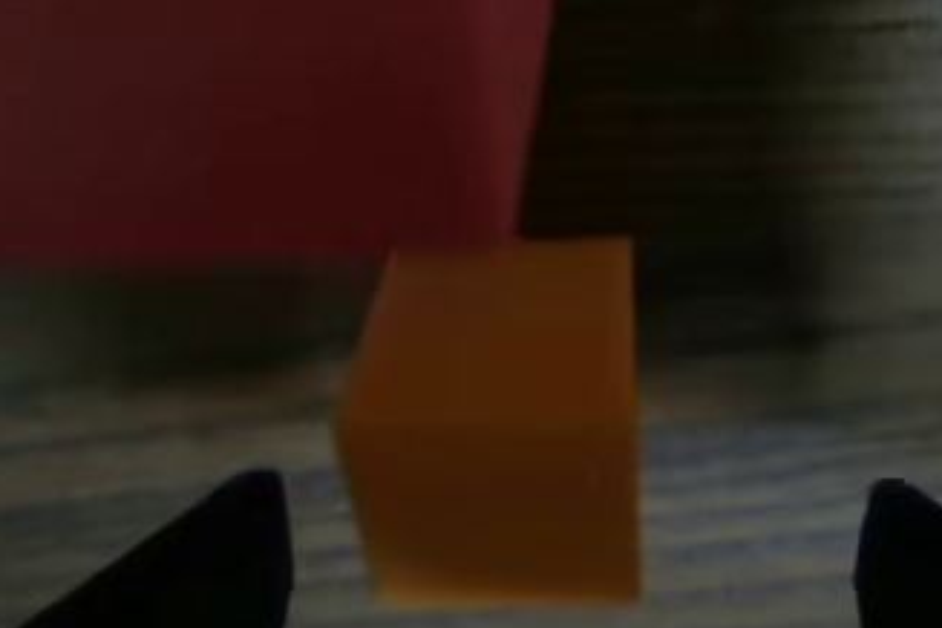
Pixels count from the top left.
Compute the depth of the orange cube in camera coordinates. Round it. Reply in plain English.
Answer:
Around 0.08 m.
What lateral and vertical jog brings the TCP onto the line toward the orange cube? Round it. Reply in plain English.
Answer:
Move the gripper 0.01 m to the left and 0.02 m up.
